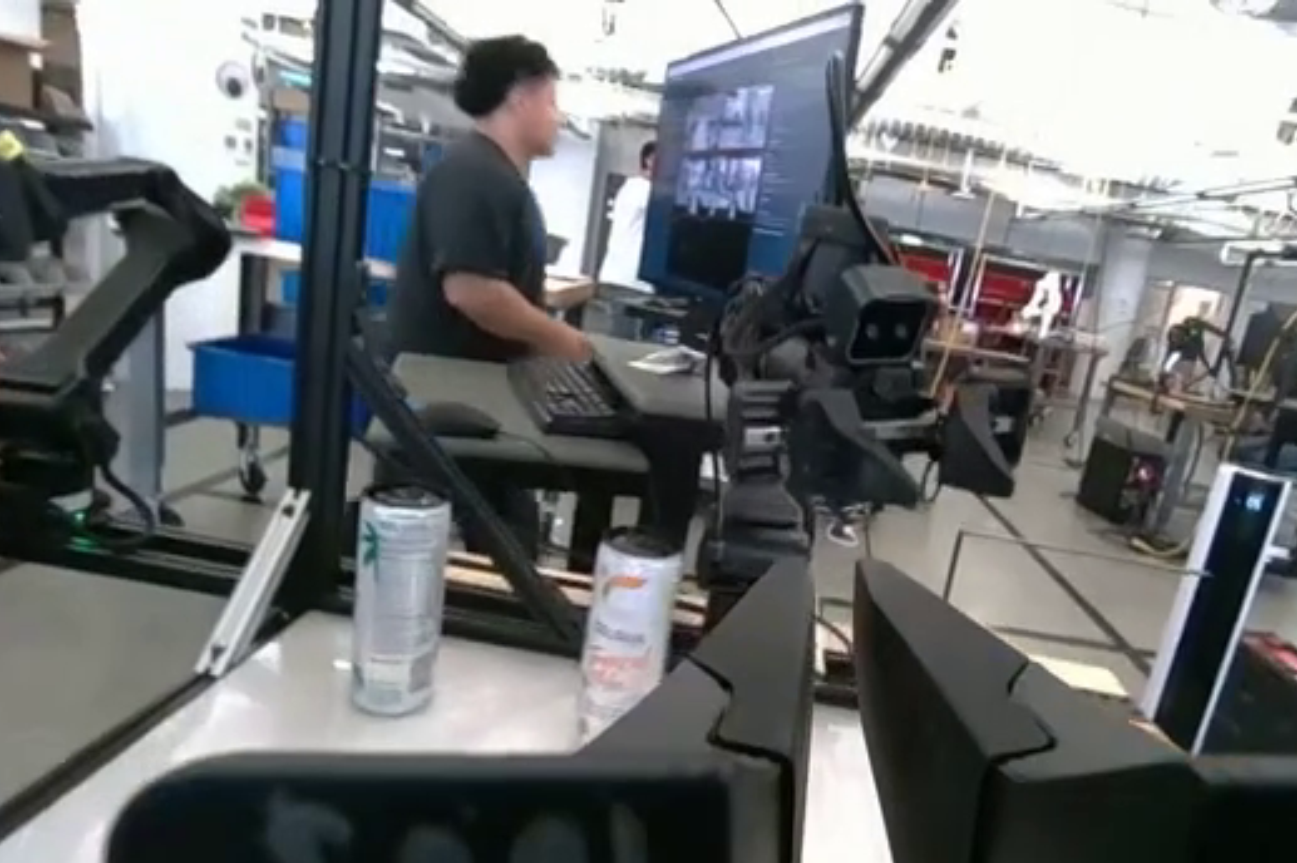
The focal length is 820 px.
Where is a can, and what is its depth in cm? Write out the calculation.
Pixel: (405, 523)
Edge pixels: (390, 712), (407, 487)
Apparent size = sqrt((407 - 390)^2 + (712 - 487)^2) = 226 px
Actual size ≈ 15.8 cm
Distance = focal length * actual size / apparent size = 820 * 15.8 / 226 = 57.3 cm
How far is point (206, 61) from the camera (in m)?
3.23
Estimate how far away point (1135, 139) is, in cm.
455.0
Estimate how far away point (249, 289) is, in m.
3.21
